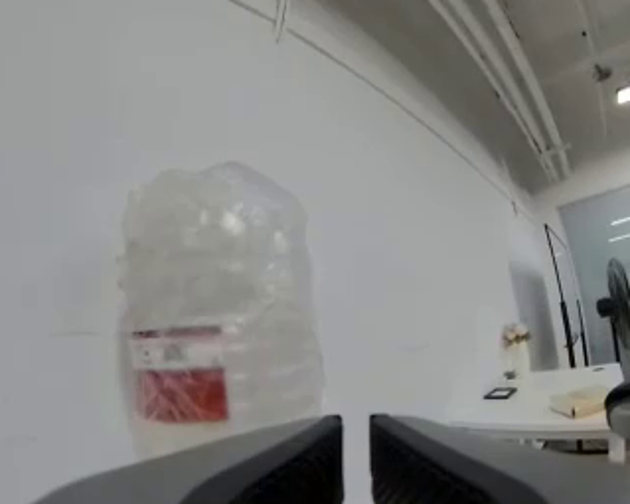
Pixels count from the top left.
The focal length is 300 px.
The camera's distance to the bottle near (220, 307) comes out to 29 cm.
The 3D distance between the point at (392, 495) and the bottle near (220, 307) comes to 24 cm.
In the real scene, the point at (488, 354) and the point at (293, 103) are separated by 129 cm, point to point.
